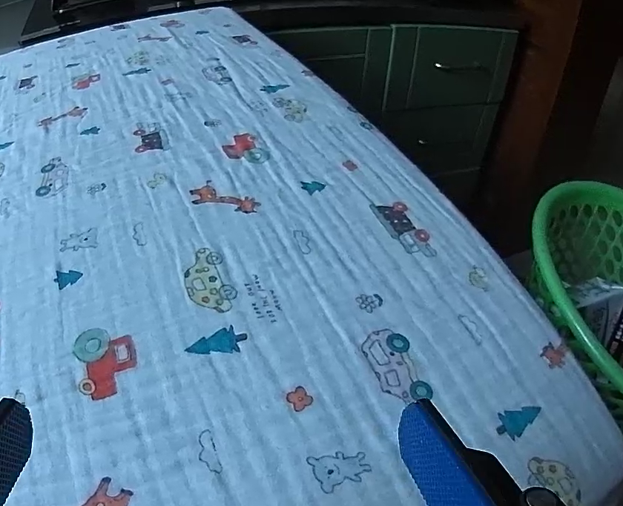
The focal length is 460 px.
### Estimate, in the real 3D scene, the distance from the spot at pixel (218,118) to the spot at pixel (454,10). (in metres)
0.740 metres

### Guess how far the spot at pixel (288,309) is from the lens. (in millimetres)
257 millimetres

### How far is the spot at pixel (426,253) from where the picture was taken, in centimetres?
29.9 centimetres

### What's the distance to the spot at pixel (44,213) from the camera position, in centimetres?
29.5 centimetres

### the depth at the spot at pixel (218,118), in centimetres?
40.0 centimetres

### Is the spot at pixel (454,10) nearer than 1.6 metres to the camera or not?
yep

